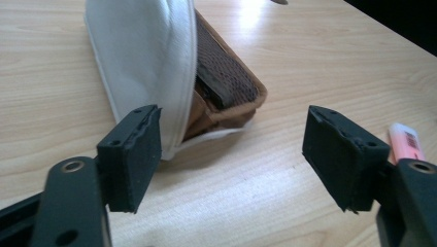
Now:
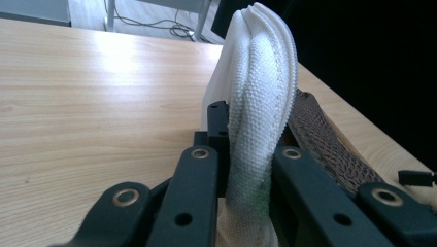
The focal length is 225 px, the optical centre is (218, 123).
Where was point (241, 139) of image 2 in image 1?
moved
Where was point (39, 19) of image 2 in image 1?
out of view
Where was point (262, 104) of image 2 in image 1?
moved
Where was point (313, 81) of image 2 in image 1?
[357, 15]
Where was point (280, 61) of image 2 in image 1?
moved
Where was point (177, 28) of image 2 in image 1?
out of view
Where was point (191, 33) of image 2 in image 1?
out of view
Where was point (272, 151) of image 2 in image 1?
on the gripper
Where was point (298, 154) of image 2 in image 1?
on the gripper
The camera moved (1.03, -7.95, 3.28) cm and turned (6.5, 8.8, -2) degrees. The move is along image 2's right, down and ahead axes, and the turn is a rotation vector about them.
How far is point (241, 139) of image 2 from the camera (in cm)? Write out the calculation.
In image 1: it moved, so can't triangulate
Depth ≈ 8.0 cm
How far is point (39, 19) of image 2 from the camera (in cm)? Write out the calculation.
In image 1: out of view, so can't triangulate
Depth ≈ 127.9 cm
